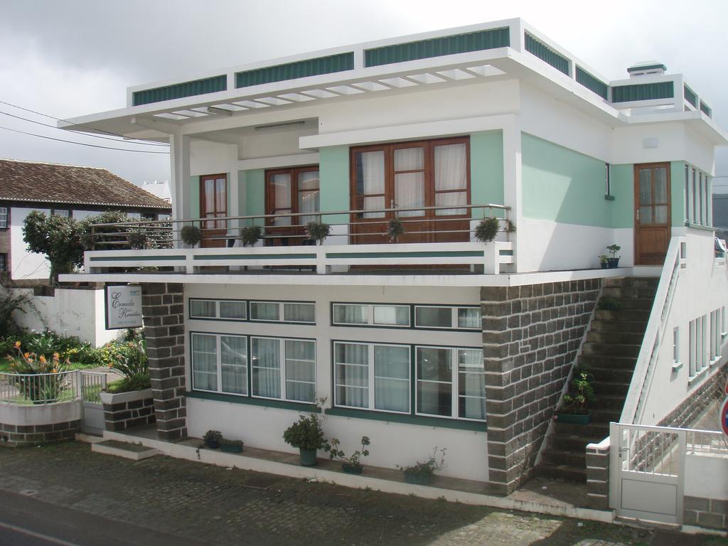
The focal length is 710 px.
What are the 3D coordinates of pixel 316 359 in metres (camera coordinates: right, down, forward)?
(-0.87, 1.59, 13.07)

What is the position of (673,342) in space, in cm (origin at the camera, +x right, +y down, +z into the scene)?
(574, 129, 1318)

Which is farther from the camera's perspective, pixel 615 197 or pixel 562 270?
pixel 615 197

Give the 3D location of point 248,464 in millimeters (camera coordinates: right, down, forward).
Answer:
(-2134, 3540, 13133)

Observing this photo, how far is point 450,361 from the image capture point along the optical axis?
11820mm

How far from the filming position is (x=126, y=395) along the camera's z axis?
15359mm

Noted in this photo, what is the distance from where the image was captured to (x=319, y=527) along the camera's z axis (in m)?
10.4

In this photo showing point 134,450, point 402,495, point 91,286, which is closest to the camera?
point 402,495

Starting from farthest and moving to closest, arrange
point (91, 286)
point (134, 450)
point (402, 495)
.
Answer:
point (91, 286) > point (134, 450) > point (402, 495)

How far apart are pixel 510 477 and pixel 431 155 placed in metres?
5.31

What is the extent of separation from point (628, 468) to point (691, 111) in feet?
28.1

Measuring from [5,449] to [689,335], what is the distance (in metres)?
14.7

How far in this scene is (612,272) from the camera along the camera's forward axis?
46.5 ft

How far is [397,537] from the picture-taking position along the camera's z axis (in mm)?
9828

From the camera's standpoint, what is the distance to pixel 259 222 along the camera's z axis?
15.5 metres

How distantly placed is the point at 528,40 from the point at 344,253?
4.44 m

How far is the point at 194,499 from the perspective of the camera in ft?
38.5

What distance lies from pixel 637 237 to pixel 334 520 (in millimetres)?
9121

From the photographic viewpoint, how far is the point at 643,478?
32.1ft

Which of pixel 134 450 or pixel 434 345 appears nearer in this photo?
pixel 434 345

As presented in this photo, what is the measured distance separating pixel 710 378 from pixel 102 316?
18005 mm

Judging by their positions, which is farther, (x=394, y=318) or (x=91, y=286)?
(x=91, y=286)

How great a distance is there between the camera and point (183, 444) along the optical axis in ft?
46.4
